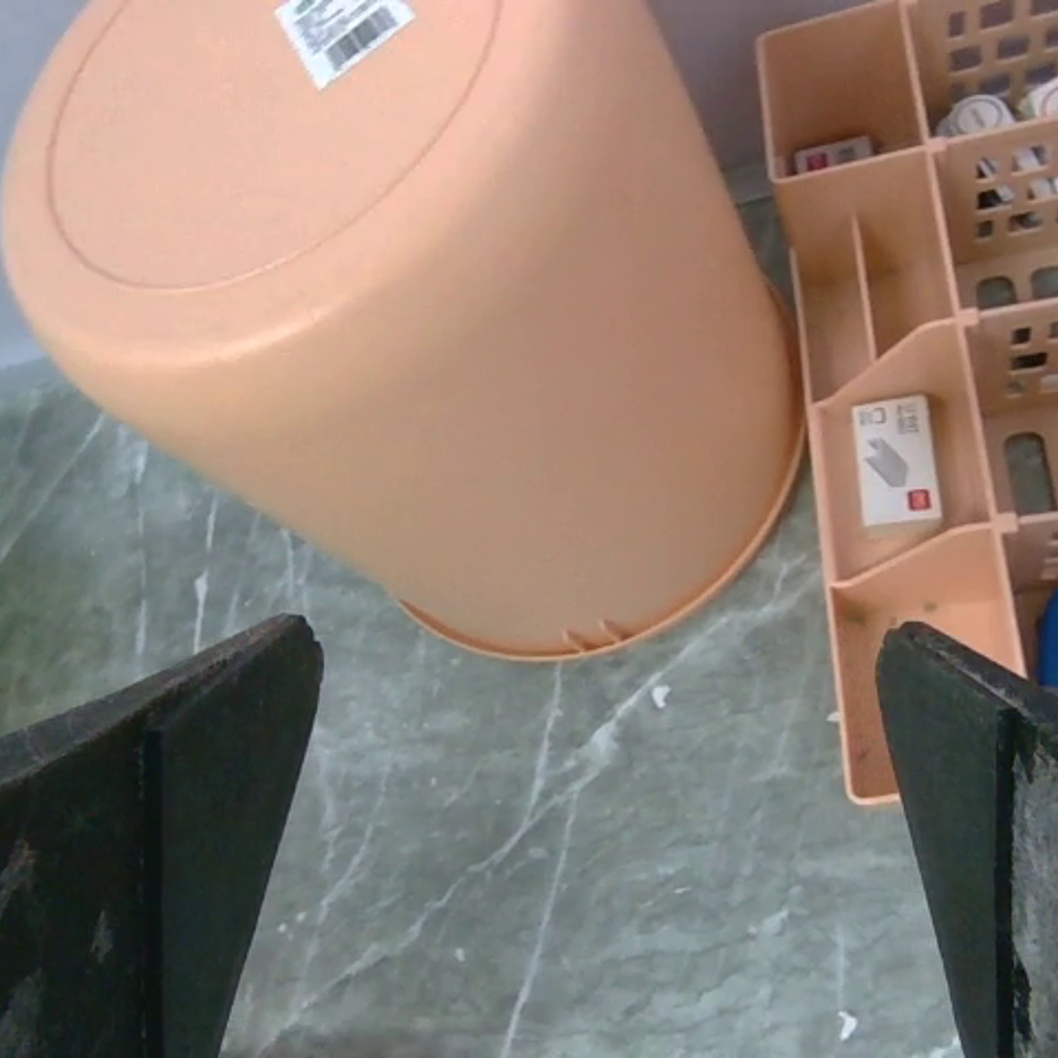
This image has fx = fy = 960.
(1) If the robot kept only the right half of the image, would the white box at (x=898, y=472) still be visible?
Solution: yes
(2) If each half of the frame held a separate inventory, which half's inventory, left or right, would be missing the white box at (x=898, y=472)?
Solution: left
